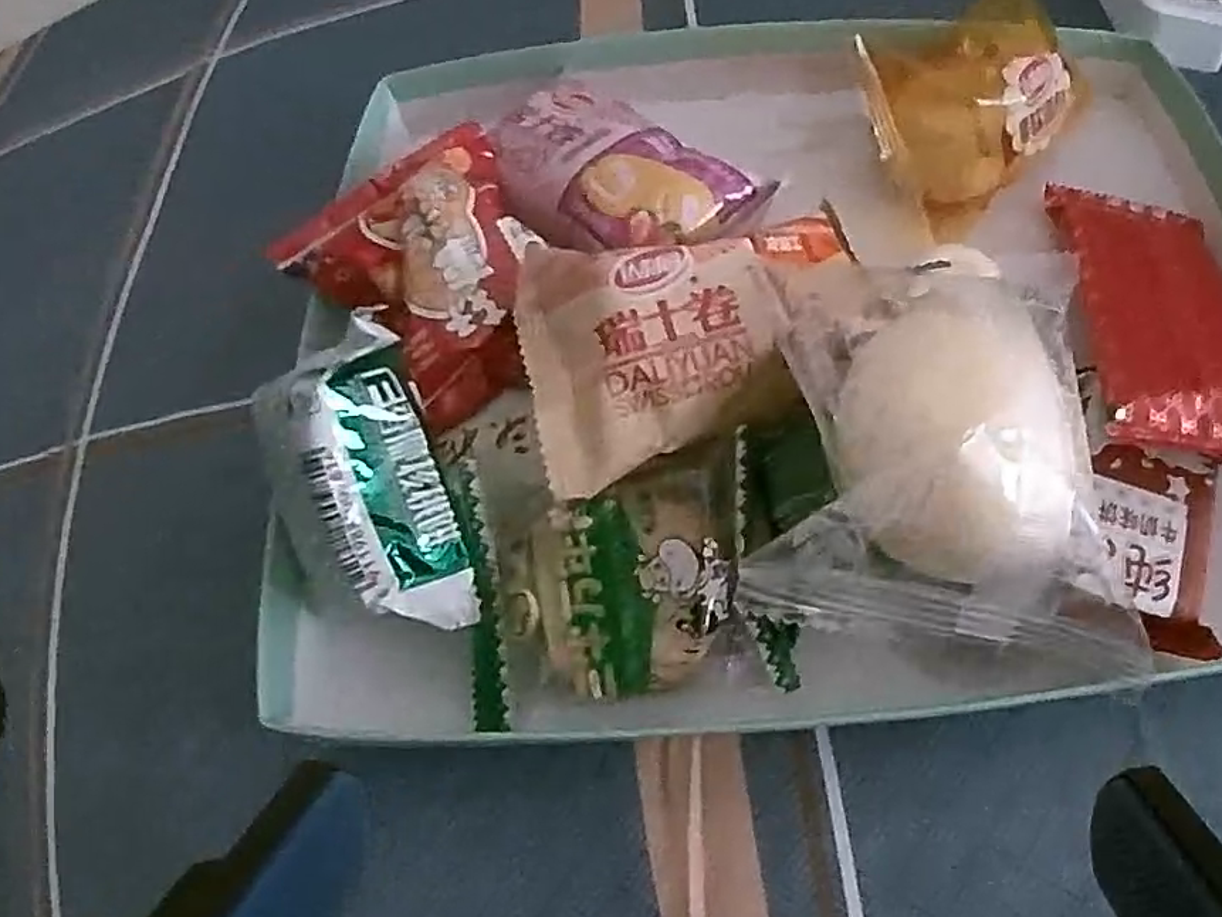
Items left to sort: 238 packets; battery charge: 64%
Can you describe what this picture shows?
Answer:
Several individually packaged treats in red, purple, tan, green, yellow and clear wrappers lie in an open box on a dark tiled surface, with gripper fingers at the bottom edge.
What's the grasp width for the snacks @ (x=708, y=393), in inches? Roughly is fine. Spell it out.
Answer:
Two inches.
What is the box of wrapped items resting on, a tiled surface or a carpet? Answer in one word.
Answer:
Tiles
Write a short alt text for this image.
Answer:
A shallow, pale green box holding assorted wrapped snacks, seen from above between two dark gripper tips.
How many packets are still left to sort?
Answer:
There are 238 packets left to sort.
